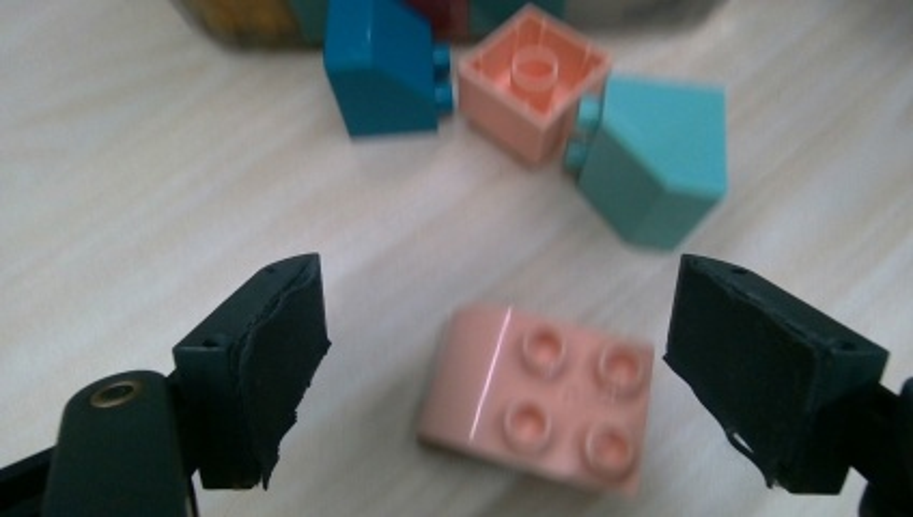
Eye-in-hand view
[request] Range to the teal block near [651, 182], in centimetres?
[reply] 10.9
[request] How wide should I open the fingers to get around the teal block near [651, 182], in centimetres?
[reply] 3.4
